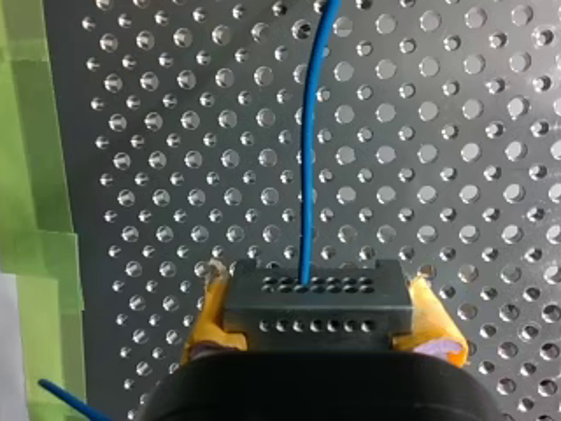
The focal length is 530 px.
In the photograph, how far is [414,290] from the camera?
12.5 centimetres

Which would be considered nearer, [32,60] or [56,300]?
[32,60]

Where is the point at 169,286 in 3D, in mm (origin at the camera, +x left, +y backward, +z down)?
(62, -297, 43)

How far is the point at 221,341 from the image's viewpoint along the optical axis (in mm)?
114

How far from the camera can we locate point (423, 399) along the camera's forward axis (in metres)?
0.08

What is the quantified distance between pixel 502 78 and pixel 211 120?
0.467 feet

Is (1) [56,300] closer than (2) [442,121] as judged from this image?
No

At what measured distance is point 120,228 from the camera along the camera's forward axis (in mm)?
297

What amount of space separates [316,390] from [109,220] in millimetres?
242

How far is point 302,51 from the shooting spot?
0.847 ft

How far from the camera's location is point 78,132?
0.958ft

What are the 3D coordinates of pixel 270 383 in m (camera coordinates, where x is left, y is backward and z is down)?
(0.001, -0.081, 0.027)

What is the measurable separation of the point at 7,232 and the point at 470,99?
0.26 m

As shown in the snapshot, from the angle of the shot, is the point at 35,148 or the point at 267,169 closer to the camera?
the point at 267,169

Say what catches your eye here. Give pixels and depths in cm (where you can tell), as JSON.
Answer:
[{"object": "blue cable", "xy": [311, 158]}, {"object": "black connector", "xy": [321, 293], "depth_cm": 11.8}, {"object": "perforated table", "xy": [505, 176], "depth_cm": 24.8}]

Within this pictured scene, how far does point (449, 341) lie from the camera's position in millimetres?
109

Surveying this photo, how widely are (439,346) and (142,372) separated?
0.792 feet

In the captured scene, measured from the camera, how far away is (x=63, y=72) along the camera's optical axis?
0.943 ft
